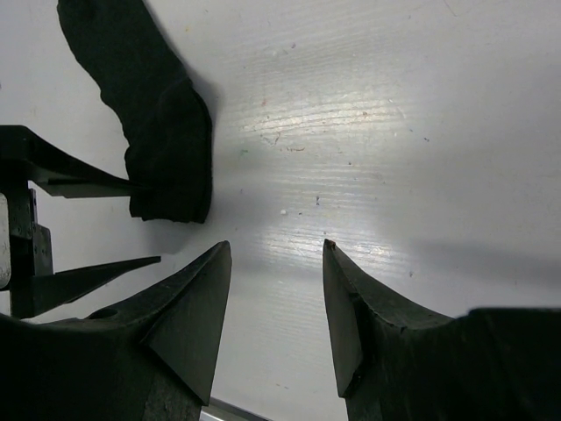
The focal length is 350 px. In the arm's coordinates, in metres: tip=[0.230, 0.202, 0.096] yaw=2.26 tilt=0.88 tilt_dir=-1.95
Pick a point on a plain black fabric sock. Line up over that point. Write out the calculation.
Plain black fabric sock: at (114, 37)
Where the gripper would land: (348, 222)
Offset right in the picture ≈ -0.215 m
Offset up in the picture ≈ 0.149 m
Picture right, in the arm's axes = (cos(yaw), sin(yaw)) = (cos(2.26), sin(2.26)) = (-0.636, 0.772)
Picture up, in the arm's axes = (-sin(yaw), cos(yaw)) = (-0.772, -0.636)
Move = offset right × picture right + offset up × picture up = -0.215 × (-0.636, 0.772) + 0.149 × (-0.772, -0.636) = (0.022, -0.261) m
New position = tip + move = (0.230, 0.202) + (0.022, -0.261) = (0.252, -0.059) m
Length of the move = √(0.022² + (-0.261)²) = 0.262 m
Lined up already (within 0.02 m)? 0.262 ≥ 0.02, so no
